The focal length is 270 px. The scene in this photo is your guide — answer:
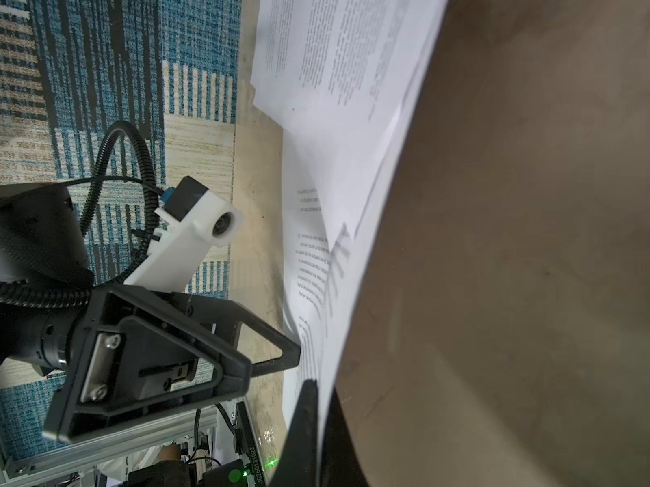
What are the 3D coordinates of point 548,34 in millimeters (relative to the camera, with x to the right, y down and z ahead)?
(62, -55, 78)

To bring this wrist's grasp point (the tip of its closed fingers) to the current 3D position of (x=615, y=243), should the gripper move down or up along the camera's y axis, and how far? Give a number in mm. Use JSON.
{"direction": "up", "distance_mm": 49}

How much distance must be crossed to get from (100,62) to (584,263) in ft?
1.815

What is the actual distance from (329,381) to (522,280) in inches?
2.73

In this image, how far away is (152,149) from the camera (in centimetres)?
44.6

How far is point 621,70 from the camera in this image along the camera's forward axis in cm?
6.8

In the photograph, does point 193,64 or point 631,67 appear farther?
point 193,64

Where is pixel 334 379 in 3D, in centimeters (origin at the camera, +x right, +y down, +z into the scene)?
(0.3, 4.0, 8.7)

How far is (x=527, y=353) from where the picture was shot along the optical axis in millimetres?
94

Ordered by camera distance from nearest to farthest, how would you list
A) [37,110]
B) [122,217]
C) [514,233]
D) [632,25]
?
1. [632,25]
2. [514,233]
3. [37,110]
4. [122,217]

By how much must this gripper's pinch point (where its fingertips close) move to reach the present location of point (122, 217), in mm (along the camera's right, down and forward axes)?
(-346, -91, 368)

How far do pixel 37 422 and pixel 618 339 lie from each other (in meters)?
0.853

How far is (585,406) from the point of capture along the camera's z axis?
8.4cm

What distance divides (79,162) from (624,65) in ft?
1.864

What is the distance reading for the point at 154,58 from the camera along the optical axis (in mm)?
407

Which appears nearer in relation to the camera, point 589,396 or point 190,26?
point 589,396

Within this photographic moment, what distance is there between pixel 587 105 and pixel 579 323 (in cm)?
5.6

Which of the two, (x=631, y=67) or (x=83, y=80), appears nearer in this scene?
(x=631, y=67)

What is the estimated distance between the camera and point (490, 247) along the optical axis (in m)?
0.098

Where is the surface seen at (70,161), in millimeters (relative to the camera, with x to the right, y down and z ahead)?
(-386, -116, 403)

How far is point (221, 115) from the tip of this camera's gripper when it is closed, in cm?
48.5

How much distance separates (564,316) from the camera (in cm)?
8.5

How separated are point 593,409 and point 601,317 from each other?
27 millimetres

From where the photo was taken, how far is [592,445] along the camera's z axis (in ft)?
0.277

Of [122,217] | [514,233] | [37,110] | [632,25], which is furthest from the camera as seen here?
[122,217]

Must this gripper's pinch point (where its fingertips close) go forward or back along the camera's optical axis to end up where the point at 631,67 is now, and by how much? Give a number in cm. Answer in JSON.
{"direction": "back", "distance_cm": 2.8}

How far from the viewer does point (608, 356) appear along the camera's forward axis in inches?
3.08
